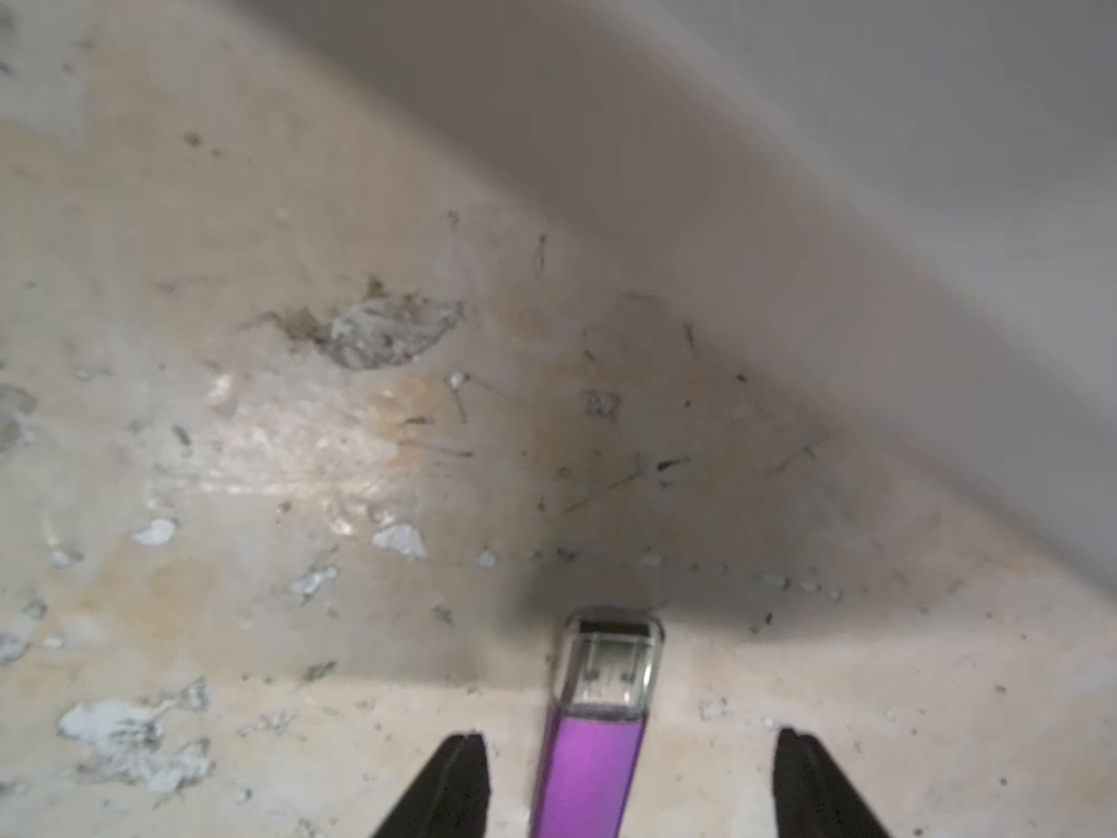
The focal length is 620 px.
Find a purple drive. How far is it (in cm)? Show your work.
Pixel: (613, 643)
Opposite edges: (547, 725), (640, 745)
Apparent size = √((640 − 547)² + (745 − 725)²) = 95 px
Physical size ≈ 1.7 cm
Depth = focal length × physical size ÷ apparent size = 620 × 1.7 ÷ 95 = 11.1 cm
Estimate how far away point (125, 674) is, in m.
0.099
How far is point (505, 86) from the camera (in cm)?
7.5
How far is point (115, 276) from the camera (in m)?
0.077
